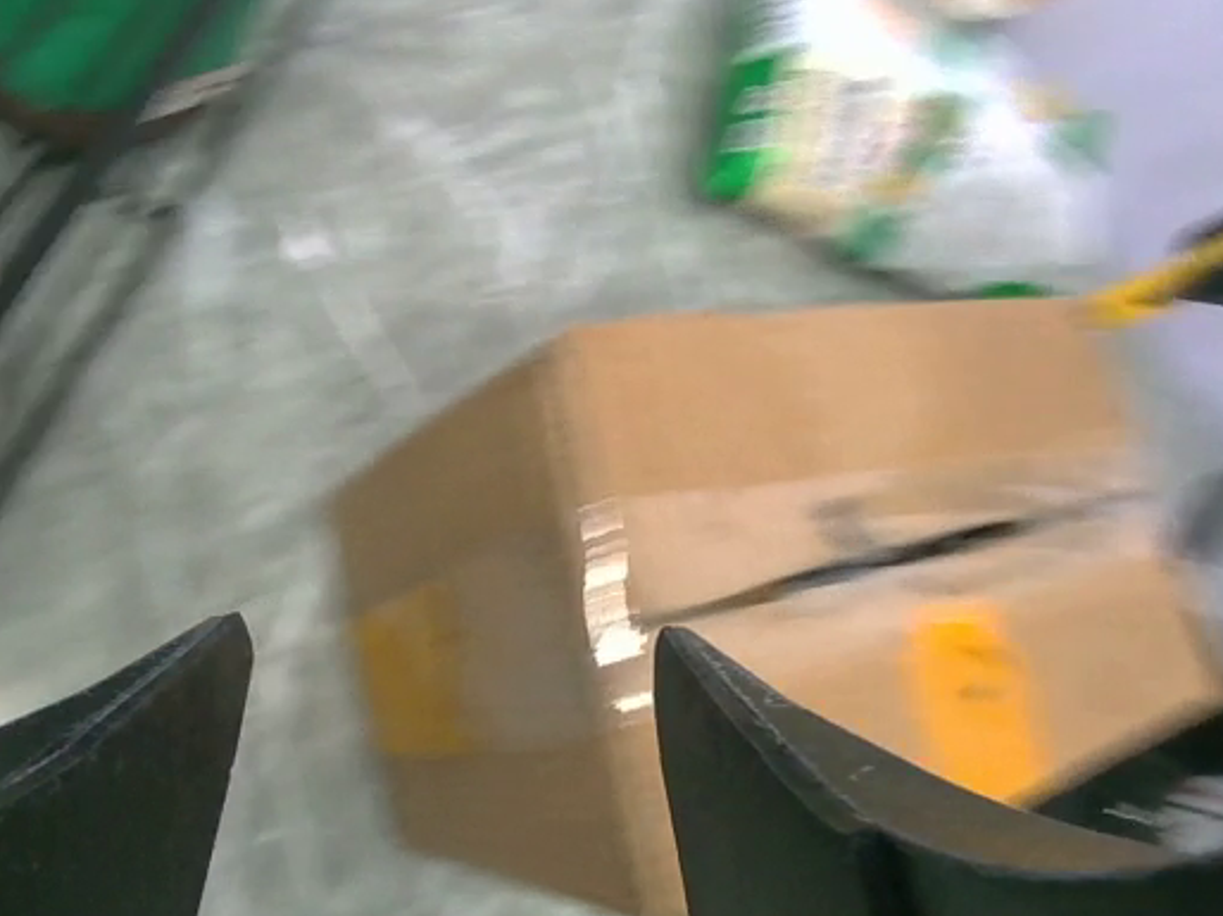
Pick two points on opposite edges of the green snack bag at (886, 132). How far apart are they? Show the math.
Actual size ≈ 23.5 cm
Endpoints: (732, 64), (1099, 226)
Size in the image = √((1099 - 732)² + (226 - 64)²) = 401 px
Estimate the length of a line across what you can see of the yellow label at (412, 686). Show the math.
Actual size ≈ 5.7 cm
Endpoints: (403, 596), (420, 755)
Size in the image = √((420 - 403)² + (755 - 596)²) = 160 px
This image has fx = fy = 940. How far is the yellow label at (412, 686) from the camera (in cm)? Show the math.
Distance = focal length · actual size / size in the image = 940 · 5.7 / 160 = 33.5 cm
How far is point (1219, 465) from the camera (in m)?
0.73
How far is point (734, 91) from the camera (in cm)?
50.3
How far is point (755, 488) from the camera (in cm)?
24.8
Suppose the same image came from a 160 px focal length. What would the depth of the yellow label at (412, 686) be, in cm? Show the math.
Distance = focal length · actual size / size in the image = 160 · 5.7 / 160 = 5.7 cm
